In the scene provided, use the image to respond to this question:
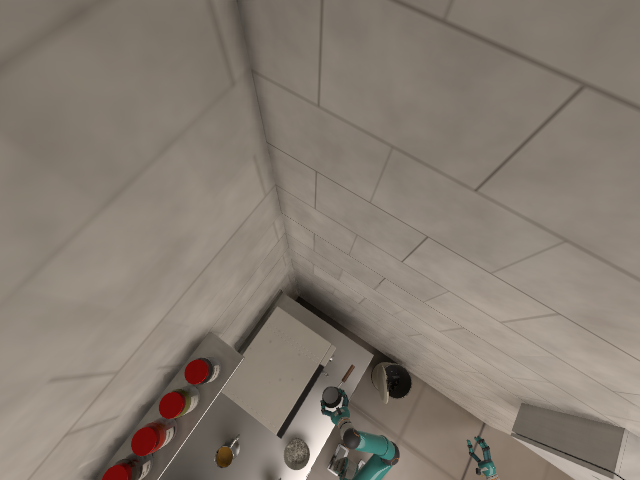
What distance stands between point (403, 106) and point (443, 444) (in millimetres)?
2861

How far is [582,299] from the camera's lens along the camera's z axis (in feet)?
1.729

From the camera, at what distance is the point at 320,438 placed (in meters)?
1.638

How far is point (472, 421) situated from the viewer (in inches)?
97.03

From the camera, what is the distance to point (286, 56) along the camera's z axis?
0.467 m

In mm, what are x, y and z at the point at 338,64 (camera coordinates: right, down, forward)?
(27, -252, 423)

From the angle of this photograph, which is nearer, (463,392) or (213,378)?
(213,378)

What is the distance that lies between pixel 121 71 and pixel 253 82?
0.863 feet

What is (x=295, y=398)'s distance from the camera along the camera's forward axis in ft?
4.747

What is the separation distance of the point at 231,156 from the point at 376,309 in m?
1.088

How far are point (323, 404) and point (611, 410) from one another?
1029 millimetres

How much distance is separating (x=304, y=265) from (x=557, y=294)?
1172mm

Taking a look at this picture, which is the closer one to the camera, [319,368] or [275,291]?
[319,368]

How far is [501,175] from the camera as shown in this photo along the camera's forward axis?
0.415m

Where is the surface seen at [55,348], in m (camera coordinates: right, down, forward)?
(-0.452, 0.185, 0.502)

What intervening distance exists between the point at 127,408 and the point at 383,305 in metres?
0.995

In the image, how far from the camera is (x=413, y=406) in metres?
2.490

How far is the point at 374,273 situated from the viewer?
1052 millimetres

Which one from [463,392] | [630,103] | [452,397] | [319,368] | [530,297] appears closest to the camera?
[630,103]

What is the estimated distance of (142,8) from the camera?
1.098 ft

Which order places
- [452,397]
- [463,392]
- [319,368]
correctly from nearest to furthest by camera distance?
[319,368] → [463,392] → [452,397]

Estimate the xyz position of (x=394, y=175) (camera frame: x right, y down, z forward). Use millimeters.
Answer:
(139, -121, 550)

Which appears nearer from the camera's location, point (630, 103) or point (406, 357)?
point (630, 103)
